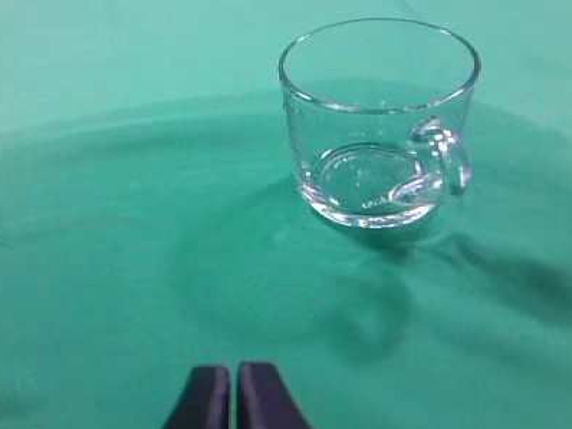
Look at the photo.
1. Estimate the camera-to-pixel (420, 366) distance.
Approximately 11.2 inches.
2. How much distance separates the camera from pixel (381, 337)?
That's 11.7 inches.
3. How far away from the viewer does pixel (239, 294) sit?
Roughly 12.5 inches.
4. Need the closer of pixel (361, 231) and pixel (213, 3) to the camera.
It's pixel (361, 231).
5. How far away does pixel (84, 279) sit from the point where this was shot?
13.0 inches from the camera.
